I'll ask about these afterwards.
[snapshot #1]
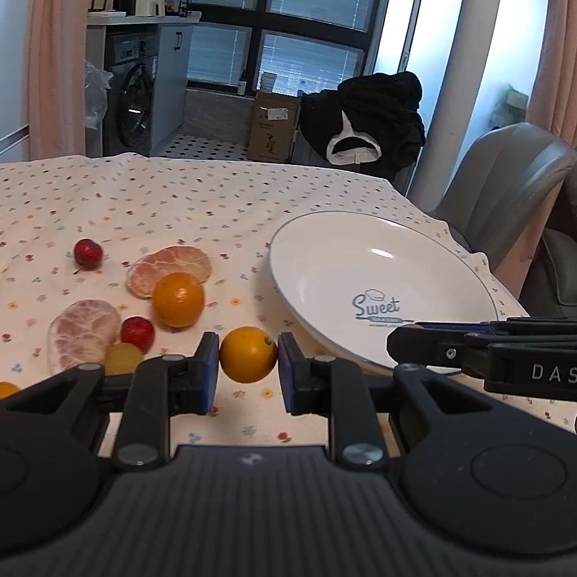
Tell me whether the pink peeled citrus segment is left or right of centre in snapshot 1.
left

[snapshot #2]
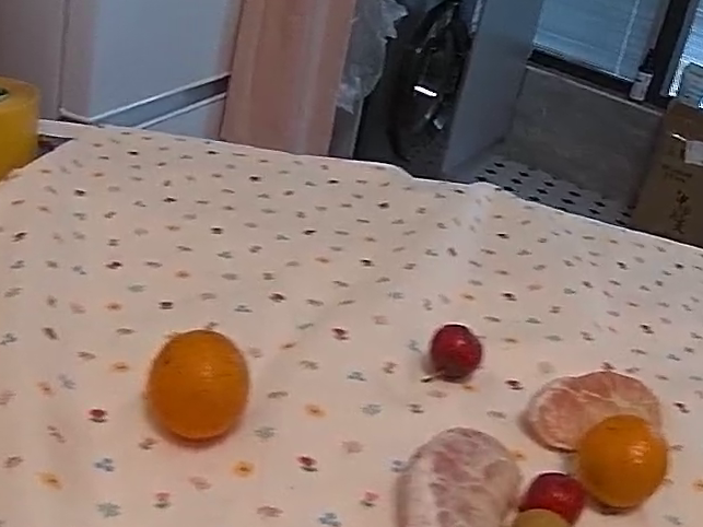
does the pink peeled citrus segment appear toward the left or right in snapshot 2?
right

